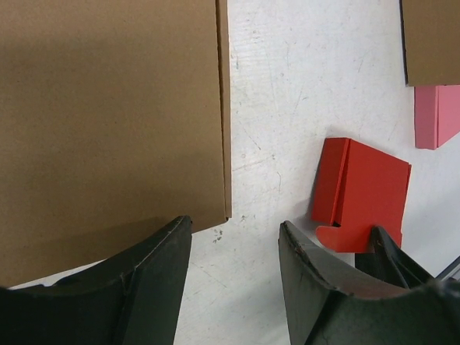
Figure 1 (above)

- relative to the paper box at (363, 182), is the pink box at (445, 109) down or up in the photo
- up
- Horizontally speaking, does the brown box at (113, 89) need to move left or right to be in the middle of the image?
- right
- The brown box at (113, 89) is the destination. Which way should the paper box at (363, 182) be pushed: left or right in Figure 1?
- left
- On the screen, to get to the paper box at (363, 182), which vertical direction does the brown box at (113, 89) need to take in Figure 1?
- down
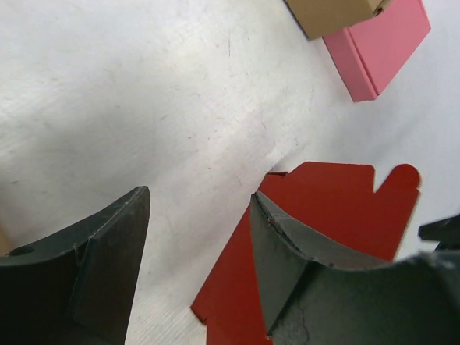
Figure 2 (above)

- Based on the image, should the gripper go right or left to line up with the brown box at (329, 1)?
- right
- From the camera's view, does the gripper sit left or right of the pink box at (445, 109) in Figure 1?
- left
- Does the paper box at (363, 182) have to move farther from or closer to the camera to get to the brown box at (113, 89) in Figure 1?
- closer
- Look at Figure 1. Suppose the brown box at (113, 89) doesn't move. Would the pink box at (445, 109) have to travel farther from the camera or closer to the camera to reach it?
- closer
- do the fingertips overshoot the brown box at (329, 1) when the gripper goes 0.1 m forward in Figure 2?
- nope
